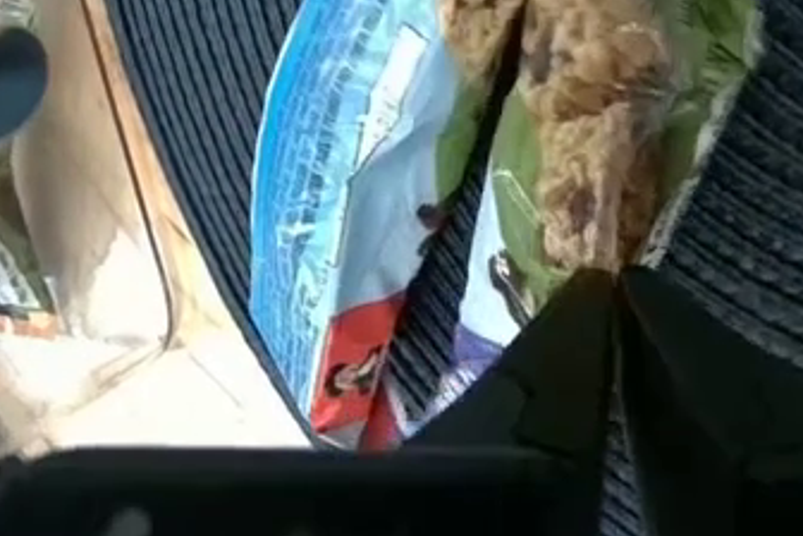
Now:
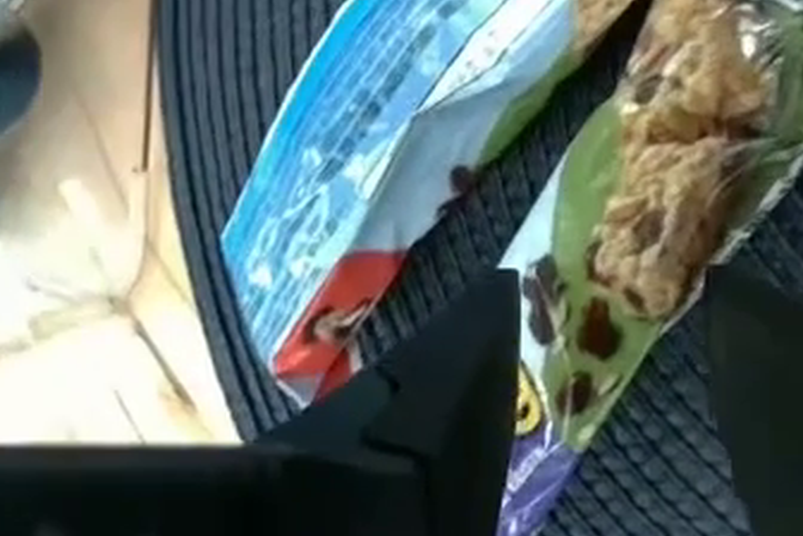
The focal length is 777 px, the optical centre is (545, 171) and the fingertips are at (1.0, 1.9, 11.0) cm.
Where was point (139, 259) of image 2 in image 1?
[172, 297]
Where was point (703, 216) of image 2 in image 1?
[624, 183]
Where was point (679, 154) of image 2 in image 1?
[591, 126]
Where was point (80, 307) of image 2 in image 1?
[141, 348]
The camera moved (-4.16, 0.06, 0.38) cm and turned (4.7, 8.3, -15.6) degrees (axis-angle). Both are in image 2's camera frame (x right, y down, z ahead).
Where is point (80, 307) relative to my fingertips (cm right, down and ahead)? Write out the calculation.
In image 1: (141, 348)
Lens distortion: small
With the camera's turn undone = (141, 348) rotated by (-4.7, -8.3, 15.6) degrees = (-70, 290)
Shift in x = -70 - 80 = -150 px
Pixels from centre = -70 - 545 = -615 px
Depth = (focal length * move right - pixels from centre * move ahead) / shift = (777 * (-4.16) - (-615) * 0.38) / (-150) = (-3232.32 - (-233.7)) / (-150) = -2998.62 / (-150) = 20.0 cm
Right of the camera = (x - centre x) * depth / focal length = (80 - 545) * 20.0 / 777 = -12.0 cm
Down from the camera = (y - centre y) * depth / focal length = (307 - 171) * 20.0 / 777 = 3.5 cm
Offset = (right, down, depth) - fingertips = (-12.0, 3.5, 20.0) - (1.0, 1.9, 11.0) = (-13.0, 1.6, 9.0) cm
Between the fingers? no
